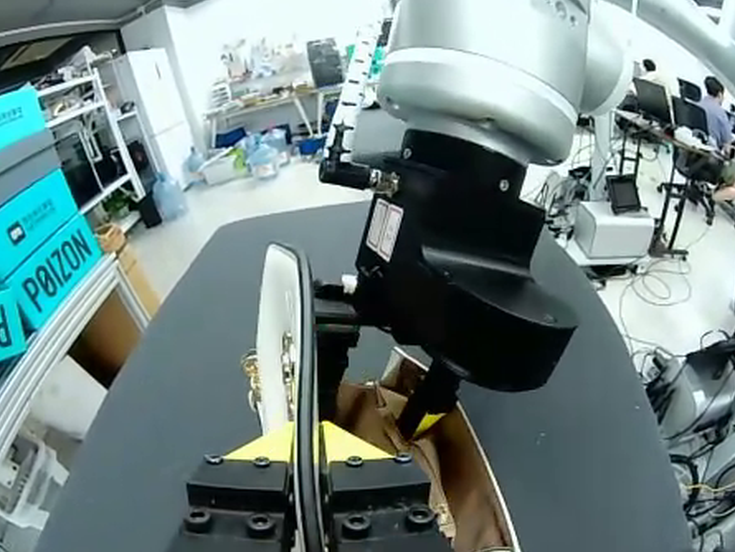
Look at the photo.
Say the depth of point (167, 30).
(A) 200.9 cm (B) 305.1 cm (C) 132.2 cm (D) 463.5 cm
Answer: B
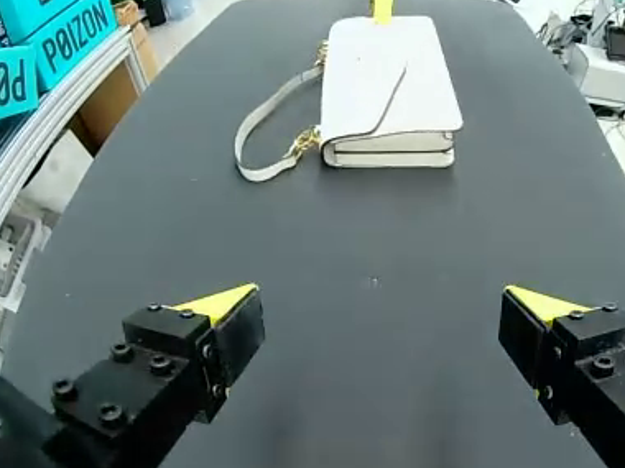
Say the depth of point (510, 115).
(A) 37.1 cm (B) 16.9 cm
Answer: A
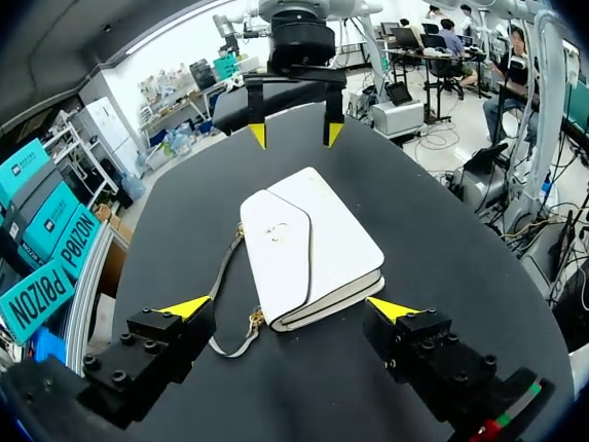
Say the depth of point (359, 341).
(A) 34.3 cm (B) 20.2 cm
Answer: B
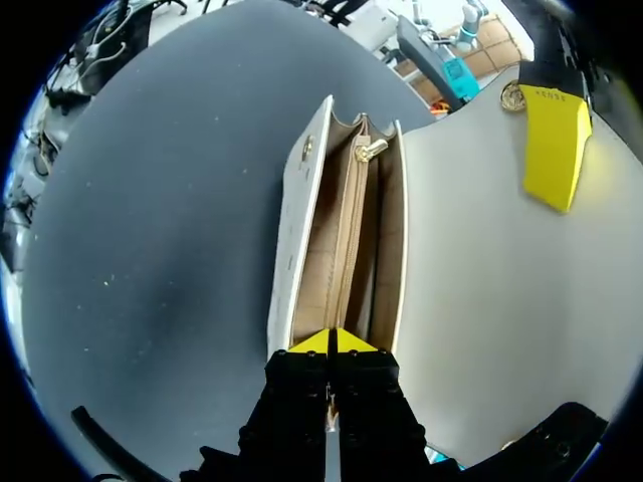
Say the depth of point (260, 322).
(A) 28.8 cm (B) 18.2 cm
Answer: B
